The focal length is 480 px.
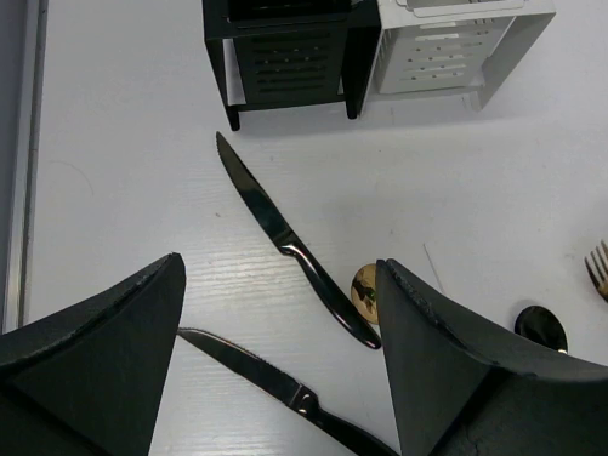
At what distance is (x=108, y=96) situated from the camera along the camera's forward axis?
0.410 meters

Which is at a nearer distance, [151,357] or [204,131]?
[151,357]

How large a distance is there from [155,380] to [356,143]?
0.311 meters

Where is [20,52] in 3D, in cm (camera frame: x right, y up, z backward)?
(-26.8, 16.6, -43.4)

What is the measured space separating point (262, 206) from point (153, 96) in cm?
14.2

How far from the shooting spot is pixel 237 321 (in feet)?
1.210

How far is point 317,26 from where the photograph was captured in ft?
0.921

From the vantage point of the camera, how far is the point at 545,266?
38.1 cm

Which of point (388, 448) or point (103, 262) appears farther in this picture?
point (103, 262)

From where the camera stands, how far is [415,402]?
104 mm

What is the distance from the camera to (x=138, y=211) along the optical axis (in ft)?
1.271

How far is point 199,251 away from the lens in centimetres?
38.1

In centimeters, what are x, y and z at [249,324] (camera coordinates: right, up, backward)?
(-4.2, -7.4, -36.9)

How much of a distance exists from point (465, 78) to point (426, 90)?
3.2 centimetres

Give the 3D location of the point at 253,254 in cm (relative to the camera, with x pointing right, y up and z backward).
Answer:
(-4.1, -2.1, -38.1)

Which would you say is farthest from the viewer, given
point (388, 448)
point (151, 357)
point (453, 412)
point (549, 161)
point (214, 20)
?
point (549, 161)

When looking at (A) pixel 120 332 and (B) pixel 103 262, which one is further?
(B) pixel 103 262

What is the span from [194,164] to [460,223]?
0.738 feet

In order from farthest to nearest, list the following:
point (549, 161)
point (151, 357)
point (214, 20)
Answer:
point (549, 161) > point (214, 20) > point (151, 357)

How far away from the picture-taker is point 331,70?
0.343 m

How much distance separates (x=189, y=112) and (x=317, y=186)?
0.129 metres

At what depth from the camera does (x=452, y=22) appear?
29.4 centimetres

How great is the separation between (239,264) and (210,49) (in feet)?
0.548
